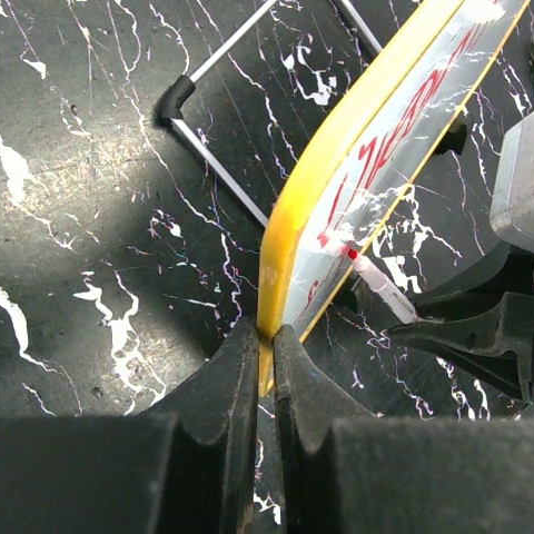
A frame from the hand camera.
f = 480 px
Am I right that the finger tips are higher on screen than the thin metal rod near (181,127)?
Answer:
no
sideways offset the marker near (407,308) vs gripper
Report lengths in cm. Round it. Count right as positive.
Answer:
+8
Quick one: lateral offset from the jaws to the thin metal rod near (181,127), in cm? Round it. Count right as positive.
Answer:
-5
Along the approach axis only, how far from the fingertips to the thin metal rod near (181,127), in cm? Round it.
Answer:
15
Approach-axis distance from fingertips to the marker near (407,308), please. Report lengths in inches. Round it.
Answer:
3
